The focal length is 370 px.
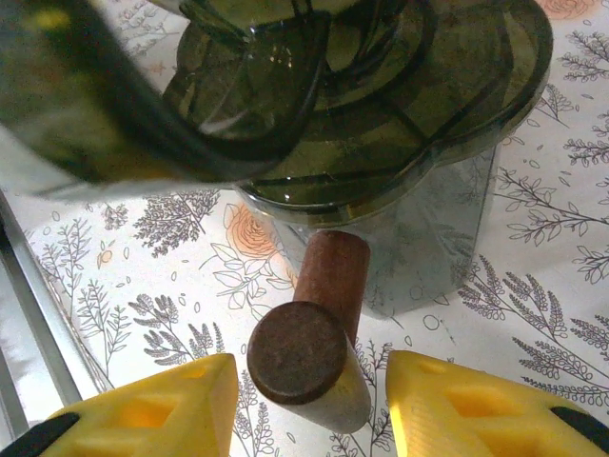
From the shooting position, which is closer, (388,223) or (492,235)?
(388,223)

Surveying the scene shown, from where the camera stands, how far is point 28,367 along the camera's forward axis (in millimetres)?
200

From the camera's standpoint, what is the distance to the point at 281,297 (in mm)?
174

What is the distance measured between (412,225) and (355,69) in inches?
1.64

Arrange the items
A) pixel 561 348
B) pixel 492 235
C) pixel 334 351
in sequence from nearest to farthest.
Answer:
pixel 334 351
pixel 561 348
pixel 492 235

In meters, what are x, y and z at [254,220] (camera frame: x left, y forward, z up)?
(0.028, 0.199, 0.004)

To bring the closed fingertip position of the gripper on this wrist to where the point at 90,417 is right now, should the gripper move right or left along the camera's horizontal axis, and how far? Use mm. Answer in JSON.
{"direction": "left", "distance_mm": 38}

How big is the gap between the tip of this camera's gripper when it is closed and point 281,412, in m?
0.07

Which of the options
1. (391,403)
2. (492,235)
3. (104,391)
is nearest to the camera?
(391,403)

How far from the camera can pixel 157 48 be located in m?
0.31

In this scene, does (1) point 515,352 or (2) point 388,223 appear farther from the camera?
(1) point 515,352

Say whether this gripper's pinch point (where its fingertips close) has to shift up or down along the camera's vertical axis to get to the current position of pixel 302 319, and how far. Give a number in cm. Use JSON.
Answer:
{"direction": "up", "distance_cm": 1.9}

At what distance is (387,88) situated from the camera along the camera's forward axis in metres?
0.08

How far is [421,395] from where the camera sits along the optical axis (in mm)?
68

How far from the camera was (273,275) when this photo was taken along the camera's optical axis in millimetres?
181

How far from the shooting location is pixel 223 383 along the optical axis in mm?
79

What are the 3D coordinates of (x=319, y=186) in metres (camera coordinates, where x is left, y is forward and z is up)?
(-0.002, 0.075, 0.008)

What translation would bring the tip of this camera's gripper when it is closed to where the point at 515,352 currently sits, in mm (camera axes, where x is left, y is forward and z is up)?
(-76, 43, -11)

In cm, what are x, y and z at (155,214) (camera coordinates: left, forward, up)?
(9.1, 22.3, 0.8)

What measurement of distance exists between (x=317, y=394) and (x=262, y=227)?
13.8cm

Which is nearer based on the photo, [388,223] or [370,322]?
[388,223]

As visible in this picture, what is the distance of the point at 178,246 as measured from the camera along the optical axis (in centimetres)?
20.7

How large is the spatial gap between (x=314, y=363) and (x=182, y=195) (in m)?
0.18

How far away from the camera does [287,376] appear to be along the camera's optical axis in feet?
0.21

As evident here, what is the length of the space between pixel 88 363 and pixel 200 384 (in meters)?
0.15

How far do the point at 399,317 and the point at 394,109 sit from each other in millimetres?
102

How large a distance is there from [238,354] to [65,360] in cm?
10.1
